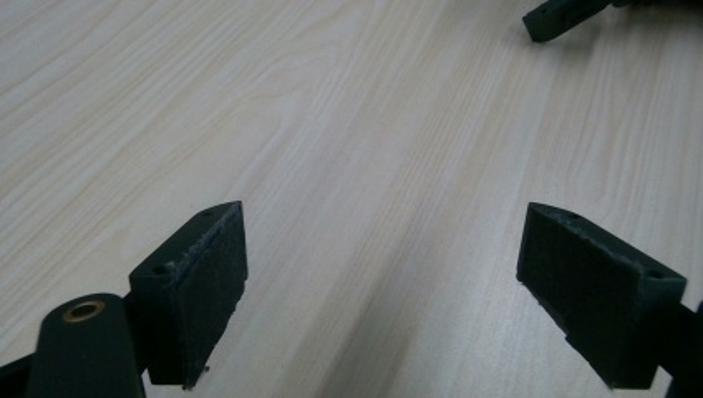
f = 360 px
Operator: The spot at pixel [451, 176] to the spot at pixel [281, 218], how far (cm)? Return JSON.
Robot: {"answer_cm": 8.7}
Operator: how far away is the spot at pixel [191, 277] from the spot at pixel [52, 211]
Use cm. Return JSON.
Robot: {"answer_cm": 14.0}
Operator: Report the depth value at the spot at pixel [451, 176]. Use cm. Return JSON.
Robot: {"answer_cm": 18.1}
Operator: I need the actual distance from the spot at pixel [416, 186] to the spot at pixel [431, 37], not the on-screen one. Use cm. Return JSON.
Robot: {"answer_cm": 11.1}
Operator: What distance separates the spot at pixel [191, 277] from the camera (cm)? Return JSON.
Robot: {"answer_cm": 6.8}
Operator: What's the z-distance of the spot at pixel [431, 37] from the camera (cm)? Return JSON.
Robot: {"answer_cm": 22.9}
Operator: What's the distance from my viewpoint to the spot at pixel [543, 184] (cm)? Return JSON.
Robot: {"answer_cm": 18.1}
Operator: Let me know whether the spot at pixel [52, 211] is farther from the camera than 30 cm. Return JSON.
Robot: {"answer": false}
